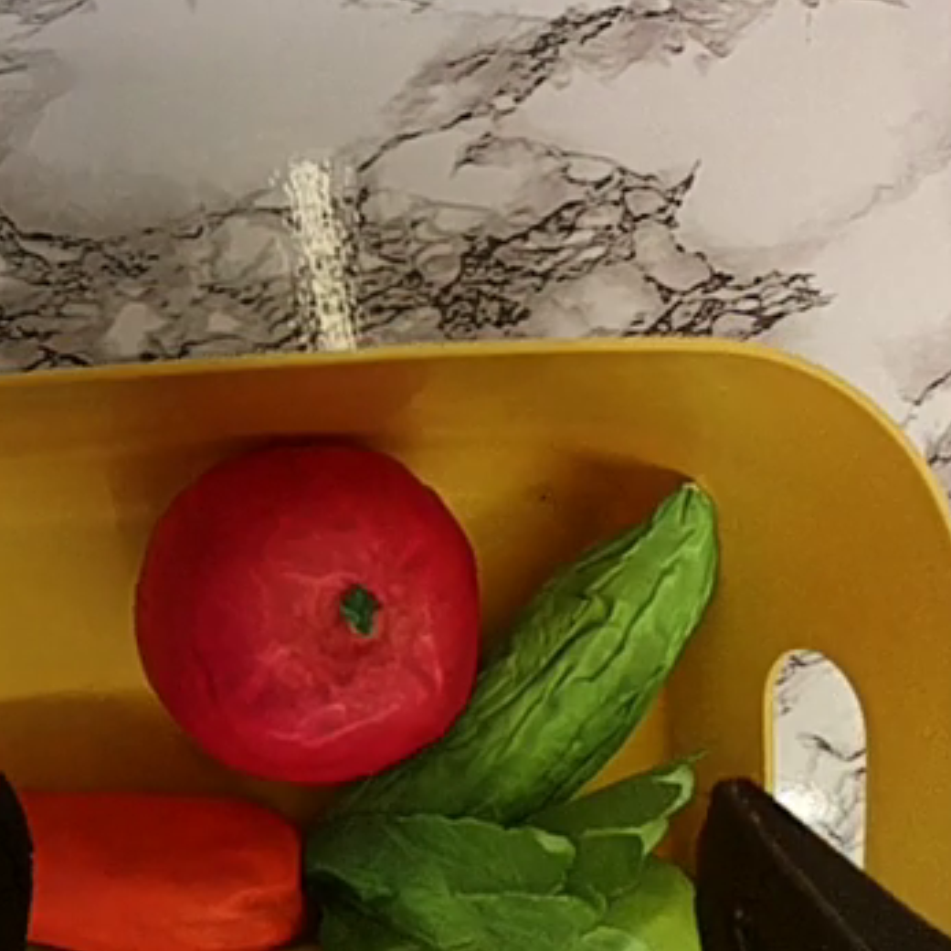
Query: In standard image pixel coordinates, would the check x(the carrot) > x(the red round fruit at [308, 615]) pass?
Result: no
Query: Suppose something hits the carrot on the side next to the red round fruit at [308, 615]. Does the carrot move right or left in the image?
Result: left
